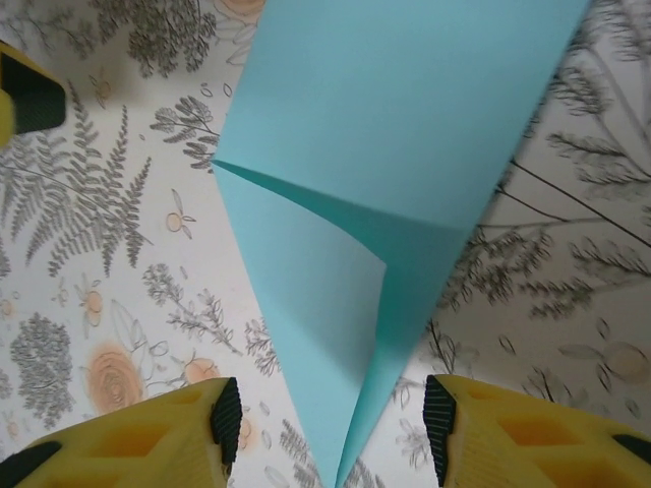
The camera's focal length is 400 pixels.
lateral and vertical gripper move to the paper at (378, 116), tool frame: 1.5 cm right, 5.5 cm up
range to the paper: 12.5 cm
